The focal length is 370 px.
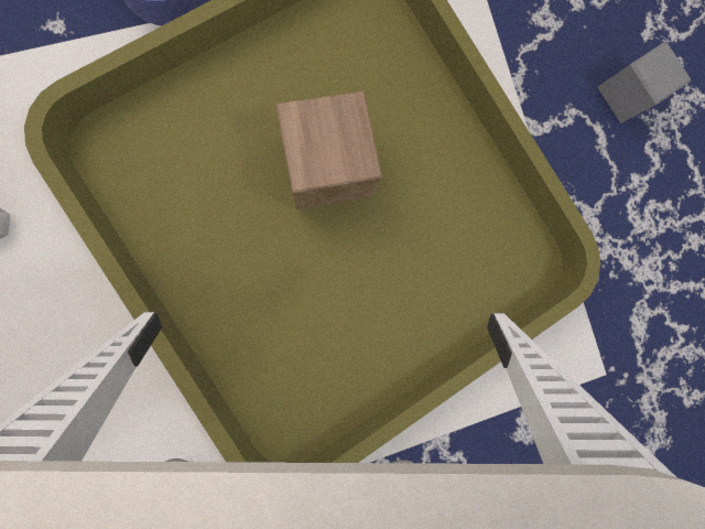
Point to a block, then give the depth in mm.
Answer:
(329, 149), 170 mm

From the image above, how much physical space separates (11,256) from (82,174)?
5.6 centimetres

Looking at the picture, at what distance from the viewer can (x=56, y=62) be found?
20.3cm

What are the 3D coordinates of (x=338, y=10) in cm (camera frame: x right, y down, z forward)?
(-0.8, -14.7, 21.7)

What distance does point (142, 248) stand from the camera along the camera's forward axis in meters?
0.20

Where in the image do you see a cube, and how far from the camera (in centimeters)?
(644,83), 20.9 centimeters

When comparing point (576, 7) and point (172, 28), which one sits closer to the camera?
point (172, 28)

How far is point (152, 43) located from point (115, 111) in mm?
43

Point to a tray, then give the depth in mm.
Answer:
(324, 281), 208 mm

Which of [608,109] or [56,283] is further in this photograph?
[608,109]

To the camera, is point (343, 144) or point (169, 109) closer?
point (343, 144)

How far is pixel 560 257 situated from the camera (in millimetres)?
223

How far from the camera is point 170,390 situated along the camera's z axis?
200mm

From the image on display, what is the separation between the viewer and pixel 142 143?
202 mm

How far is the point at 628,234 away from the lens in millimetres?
232

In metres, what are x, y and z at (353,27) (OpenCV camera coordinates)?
(0.000, -0.138, 0.217)

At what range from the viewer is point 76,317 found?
197 millimetres

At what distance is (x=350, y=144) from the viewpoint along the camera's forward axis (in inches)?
6.74

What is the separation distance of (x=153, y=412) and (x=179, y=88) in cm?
17.6

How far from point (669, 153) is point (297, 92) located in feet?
0.77
